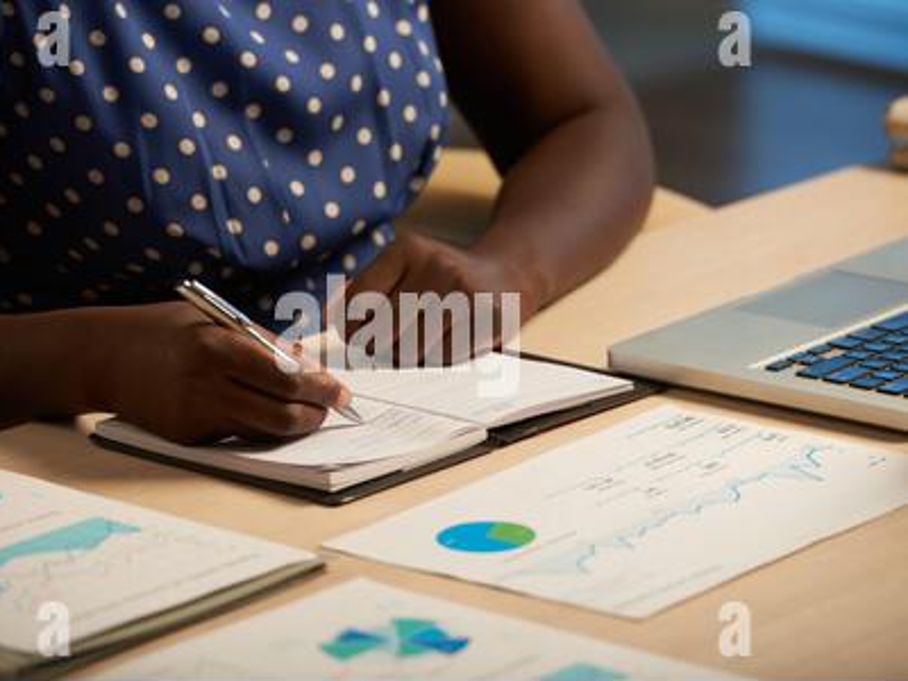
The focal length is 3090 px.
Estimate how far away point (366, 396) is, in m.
1.448
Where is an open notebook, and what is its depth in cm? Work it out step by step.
Pixel: (396, 427)
Opposite edges: (101, 441), (627, 382)
Apparent size = √((627 - 101)² + (441 - 382)²) = 529 px
Actual size ≈ 24.1 cm
Depth = focal length × actual size / apparent size = 3090 × 24.1 / 529 = 140.8 cm
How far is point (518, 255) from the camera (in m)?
1.635
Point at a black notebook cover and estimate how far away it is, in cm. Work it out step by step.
Pixel: (427, 468)
Opposite edges: (101, 446), (659, 391)
Apparent size = √((659 - 101)² + (446 - 391)²) = 561 px
Actual size ≈ 25.4 cm
Depth = focal length × actual size / apparent size = 3090 × 25.4 / 561 = 139.9 cm
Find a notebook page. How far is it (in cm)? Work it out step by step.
Pixel: (484, 389)
Opposite edges: (332, 371), (629, 389)
Apparent size = √((629 - 332)² + (389 - 371)²) = 298 px
Actual size ≈ 14.0 cm
Depth = focal length × actual size / apparent size = 3090 × 14.0 / 298 = 145.2 cm
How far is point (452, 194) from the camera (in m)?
1.930
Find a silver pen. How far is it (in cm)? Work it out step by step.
Pixel: (246, 328)
Opposite edges: (182, 282), (364, 421)
Apparent size = √((364 - 182)² + (421 - 282)²) = 229 px
Actual size ≈ 10.3 cm
Depth = focal length × actual size / apparent size = 3090 × 10.3 / 229 = 139.0 cm
